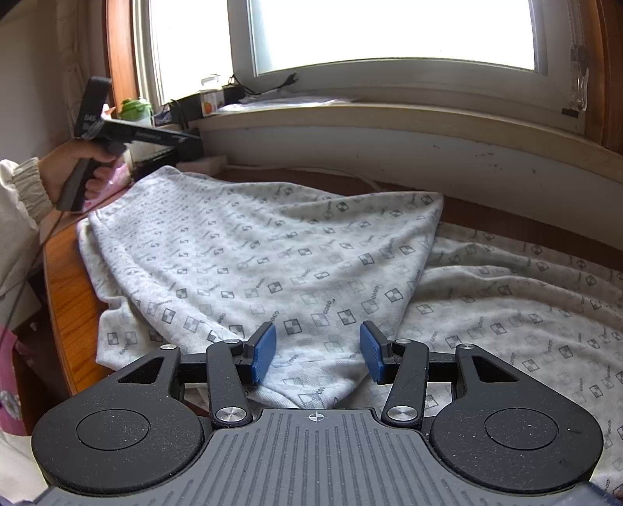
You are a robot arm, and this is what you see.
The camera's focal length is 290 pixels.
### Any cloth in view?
Yes

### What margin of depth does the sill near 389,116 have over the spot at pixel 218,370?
0.210 meters

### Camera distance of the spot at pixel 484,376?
0.071 meters

